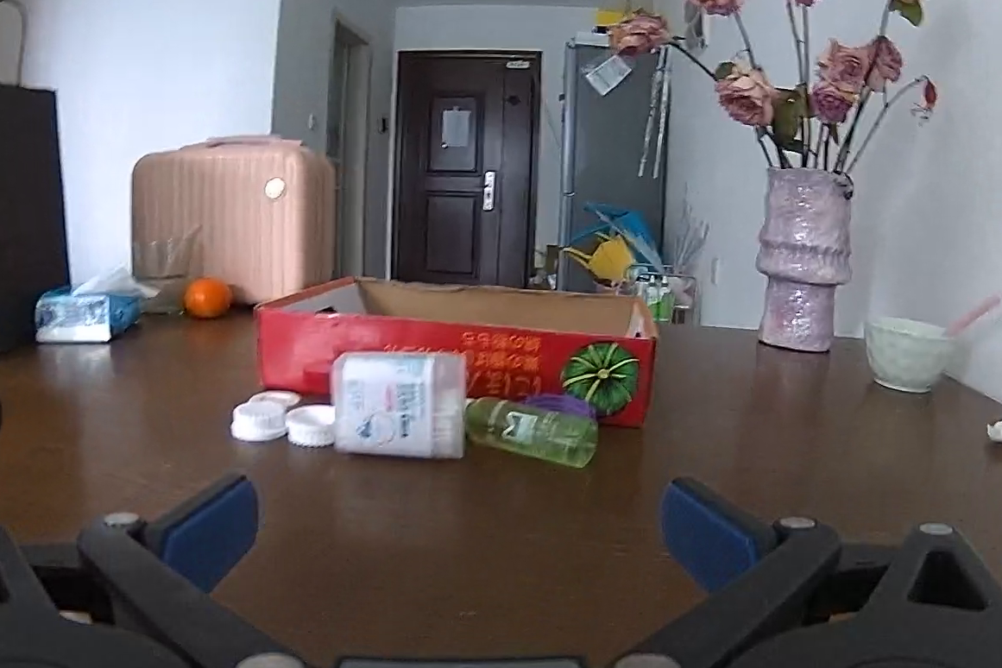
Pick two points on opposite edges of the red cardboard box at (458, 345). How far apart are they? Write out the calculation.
Real size ≈ 31.6 cm
Edge pixels: (257, 326), (653, 364)
Size in pixels = sqrt((653 - 257)^2 + (364 - 326)^2) = 398 px
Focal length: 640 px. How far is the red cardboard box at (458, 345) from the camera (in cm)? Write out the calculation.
Depth = focal length * real size / size in pixels = 640 * 31.6 / 398 = 50.8 cm
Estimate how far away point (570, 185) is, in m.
3.28
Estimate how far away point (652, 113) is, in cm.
311.0
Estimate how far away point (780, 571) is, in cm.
7.3
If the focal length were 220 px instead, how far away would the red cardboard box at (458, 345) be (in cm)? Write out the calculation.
Depth = focal length * real size / size in pixels = 220 * 31.6 / 398 = 17.5 cm
